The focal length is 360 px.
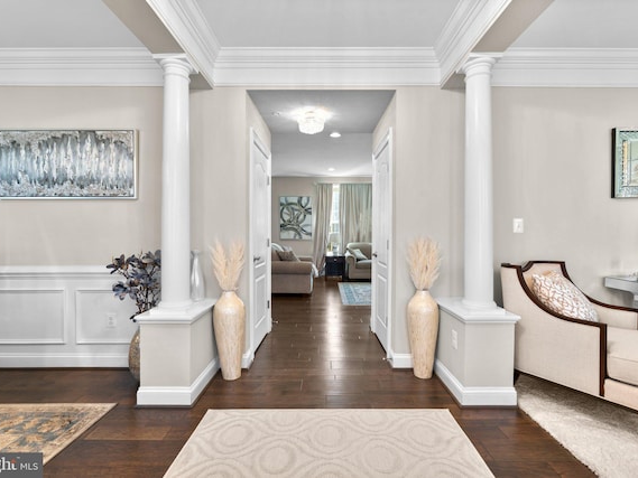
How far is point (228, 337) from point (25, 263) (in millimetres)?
1889

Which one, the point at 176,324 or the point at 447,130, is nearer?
the point at 176,324

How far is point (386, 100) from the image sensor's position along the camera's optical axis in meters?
3.25

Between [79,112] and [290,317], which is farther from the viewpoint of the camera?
[290,317]

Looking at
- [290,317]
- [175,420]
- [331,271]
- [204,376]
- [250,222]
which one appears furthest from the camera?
[331,271]

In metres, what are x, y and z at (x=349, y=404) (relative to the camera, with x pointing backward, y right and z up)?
(-2.39, 0.20, -1.09)

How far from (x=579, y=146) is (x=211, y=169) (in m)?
3.02

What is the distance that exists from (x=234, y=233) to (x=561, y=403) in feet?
8.63

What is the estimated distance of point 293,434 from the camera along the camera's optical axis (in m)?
2.03

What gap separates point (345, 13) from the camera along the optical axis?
2.42 m

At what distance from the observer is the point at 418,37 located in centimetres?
271

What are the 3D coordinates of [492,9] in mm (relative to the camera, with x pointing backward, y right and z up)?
(-2066, 995, 1316)

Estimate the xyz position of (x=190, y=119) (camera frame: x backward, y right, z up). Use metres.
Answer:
(-2.99, -1.06, 0.98)

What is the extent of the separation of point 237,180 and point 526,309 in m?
2.36

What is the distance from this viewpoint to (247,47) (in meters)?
2.89

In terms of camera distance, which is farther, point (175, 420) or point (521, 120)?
point (521, 120)

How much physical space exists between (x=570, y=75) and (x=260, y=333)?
141 inches

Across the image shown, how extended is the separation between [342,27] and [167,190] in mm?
1689

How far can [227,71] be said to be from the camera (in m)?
2.98

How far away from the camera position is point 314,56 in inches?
115

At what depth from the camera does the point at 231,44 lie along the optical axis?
2.84m

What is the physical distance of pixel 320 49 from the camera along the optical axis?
113 inches

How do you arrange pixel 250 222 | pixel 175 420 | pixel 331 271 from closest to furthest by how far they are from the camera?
pixel 175 420, pixel 250 222, pixel 331 271
